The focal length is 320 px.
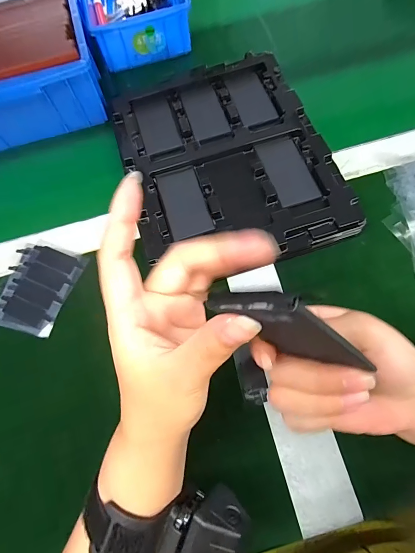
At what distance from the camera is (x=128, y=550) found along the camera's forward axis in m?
0.184

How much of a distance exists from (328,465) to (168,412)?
178mm

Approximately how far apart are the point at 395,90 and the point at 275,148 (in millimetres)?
566

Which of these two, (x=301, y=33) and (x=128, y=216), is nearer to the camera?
(x=128, y=216)

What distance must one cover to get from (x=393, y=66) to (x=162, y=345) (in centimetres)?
82.9

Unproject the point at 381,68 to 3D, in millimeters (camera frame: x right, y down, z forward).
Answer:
(385, -461, 714)

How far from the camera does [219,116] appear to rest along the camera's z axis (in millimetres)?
385

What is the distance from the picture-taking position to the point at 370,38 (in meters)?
0.694

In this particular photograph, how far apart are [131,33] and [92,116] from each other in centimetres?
12.3

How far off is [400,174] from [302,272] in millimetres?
165

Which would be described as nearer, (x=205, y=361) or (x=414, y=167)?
(x=205, y=361)

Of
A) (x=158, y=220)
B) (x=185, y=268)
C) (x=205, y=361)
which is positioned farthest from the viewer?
(x=158, y=220)

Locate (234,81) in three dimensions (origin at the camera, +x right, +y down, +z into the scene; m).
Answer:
(0.033, -0.243, 0.403)

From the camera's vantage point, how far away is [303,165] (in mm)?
348

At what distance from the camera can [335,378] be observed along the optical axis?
168mm

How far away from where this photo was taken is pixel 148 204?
1.122ft

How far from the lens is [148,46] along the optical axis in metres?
0.439

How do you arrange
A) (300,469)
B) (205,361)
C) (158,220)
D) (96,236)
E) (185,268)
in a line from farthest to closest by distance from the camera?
(96,236) > (158,220) > (300,469) > (185,268) > (205,361)

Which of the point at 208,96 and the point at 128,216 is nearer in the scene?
the point at 128,216

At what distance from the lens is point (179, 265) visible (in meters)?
0.178

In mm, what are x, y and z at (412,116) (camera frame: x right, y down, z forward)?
(457, -356, 718)

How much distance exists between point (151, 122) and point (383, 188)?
28.0 centimetres

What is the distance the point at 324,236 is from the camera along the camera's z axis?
1.051ft
